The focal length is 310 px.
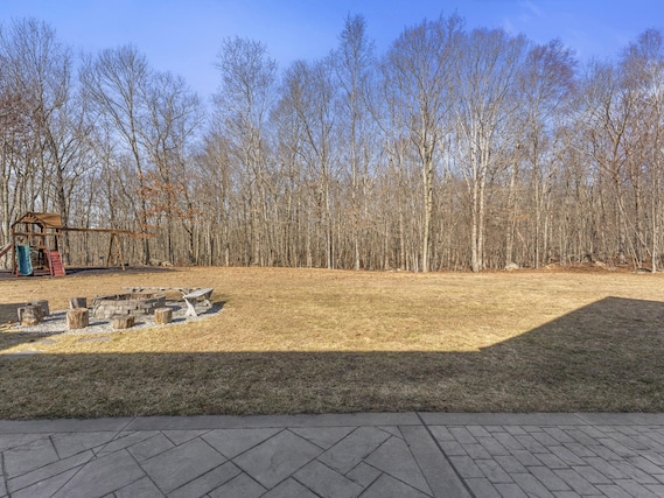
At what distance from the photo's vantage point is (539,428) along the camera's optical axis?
2.43m

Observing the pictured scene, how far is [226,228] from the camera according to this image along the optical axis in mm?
22385

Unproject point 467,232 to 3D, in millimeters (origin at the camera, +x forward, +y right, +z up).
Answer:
(19856, 8522, 1037)

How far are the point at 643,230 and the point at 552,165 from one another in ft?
18.3

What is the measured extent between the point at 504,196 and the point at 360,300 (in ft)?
46.6

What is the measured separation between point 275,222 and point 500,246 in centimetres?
1476

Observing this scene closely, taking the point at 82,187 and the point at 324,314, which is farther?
the point at 82,187

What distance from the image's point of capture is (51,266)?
13.3m

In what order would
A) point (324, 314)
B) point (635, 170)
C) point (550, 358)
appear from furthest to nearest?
point (635, 170) → point (324, 314) → point (550, 358)

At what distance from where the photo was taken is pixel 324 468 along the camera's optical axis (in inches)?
76.0

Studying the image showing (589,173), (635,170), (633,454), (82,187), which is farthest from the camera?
(82,187)

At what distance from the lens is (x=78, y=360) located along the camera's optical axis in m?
3.80

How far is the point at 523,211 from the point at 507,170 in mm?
2659

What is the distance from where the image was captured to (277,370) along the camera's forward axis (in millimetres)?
3562

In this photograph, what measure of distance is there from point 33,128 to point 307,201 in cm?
1617

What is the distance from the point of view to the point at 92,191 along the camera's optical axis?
26190mm

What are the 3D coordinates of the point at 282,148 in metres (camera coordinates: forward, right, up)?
(20.40, -3.23, 6.58)

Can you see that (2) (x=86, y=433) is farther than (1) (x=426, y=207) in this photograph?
No

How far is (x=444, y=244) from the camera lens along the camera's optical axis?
20.4 metres

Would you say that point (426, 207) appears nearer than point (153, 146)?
Yes

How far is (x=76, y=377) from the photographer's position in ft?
10.8

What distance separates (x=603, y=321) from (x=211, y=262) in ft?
76.1

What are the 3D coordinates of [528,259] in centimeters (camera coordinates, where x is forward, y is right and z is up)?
(2013, 1248, -66)
